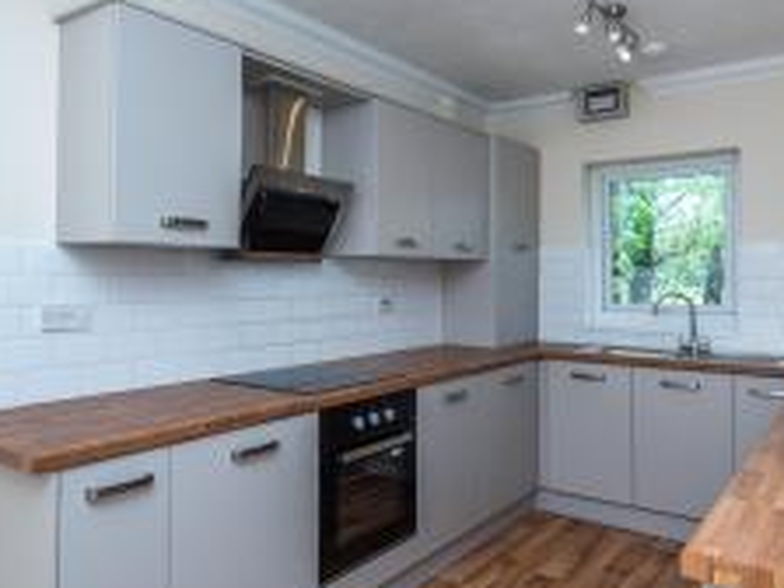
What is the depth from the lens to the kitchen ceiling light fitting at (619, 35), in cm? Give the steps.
Opposite edges: (582, 4), (660, 53)
True span across the line of sight ≈ 37.5 cm
Span in the image = √((660 − 582)² + (53 − 4)²) = 92 px
Focal length ≈ 700 px
Depth = focal length × true span ÷ span in the image = 700 × 37.5 ÷ 92 = 285.3 cm
